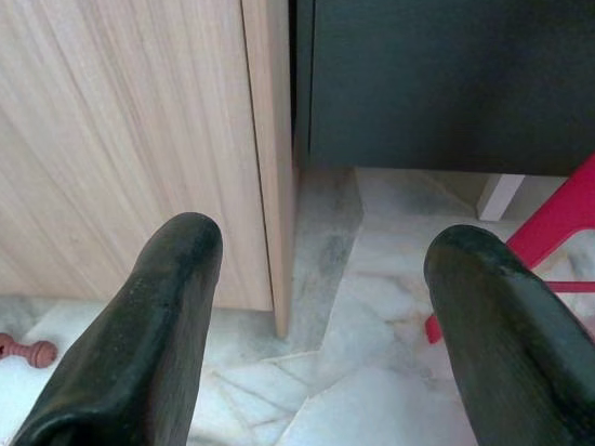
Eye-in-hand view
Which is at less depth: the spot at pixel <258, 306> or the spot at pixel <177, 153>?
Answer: Going with the spot at pixel <177, 153>.
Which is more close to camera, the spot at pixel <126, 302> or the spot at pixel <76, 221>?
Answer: The spot at pixel <126, 302> is in front.
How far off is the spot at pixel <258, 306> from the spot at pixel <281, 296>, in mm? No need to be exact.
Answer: They're about 53 mm apart.
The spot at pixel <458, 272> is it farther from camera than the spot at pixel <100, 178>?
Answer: no
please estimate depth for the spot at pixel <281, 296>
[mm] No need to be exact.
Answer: The camera is 578 mm from the spot at pixel <281, 296>.
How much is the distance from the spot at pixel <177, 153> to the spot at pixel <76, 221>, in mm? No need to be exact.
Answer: Around 177 mm.
